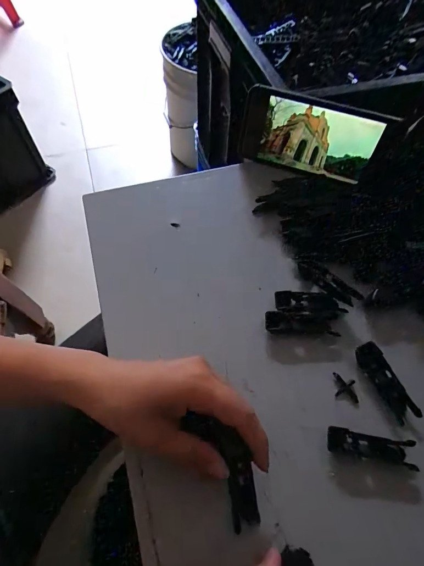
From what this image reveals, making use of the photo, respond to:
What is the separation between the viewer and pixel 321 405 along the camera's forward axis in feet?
0.886

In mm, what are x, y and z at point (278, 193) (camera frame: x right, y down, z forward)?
(75, -102, 366)

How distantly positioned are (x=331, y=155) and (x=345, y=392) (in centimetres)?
25.8

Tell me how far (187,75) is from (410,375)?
1025 millimetres

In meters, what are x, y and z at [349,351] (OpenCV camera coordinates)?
(0.122, 0.061, 0.287)

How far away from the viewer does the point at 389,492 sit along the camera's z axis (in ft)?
0.789

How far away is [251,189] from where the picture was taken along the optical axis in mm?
367

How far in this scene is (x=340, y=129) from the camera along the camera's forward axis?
347 millimetres

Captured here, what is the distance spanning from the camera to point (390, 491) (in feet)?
0.789

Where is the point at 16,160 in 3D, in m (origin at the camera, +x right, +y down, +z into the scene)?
(-0.647, -0.406, 1.068)

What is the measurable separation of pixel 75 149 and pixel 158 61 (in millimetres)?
539

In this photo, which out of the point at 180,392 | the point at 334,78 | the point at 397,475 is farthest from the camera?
the point at 334,78

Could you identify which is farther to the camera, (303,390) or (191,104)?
(191,104)

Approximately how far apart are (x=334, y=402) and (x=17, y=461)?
341 mm

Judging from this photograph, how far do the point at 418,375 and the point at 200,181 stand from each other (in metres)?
0.295

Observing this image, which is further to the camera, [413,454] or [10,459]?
[10,459]

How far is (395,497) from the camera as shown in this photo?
0.239m

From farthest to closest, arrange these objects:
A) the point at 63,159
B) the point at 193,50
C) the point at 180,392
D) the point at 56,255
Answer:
the point at 63,159 > the point at 56,255 > the point at 193,50 > the point at 180,392

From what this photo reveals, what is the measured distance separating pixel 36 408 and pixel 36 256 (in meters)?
0.961

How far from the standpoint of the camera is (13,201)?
1.123m

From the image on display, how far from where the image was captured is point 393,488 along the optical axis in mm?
241

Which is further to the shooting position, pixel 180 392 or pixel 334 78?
pixel 334 78

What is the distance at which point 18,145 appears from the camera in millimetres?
1055
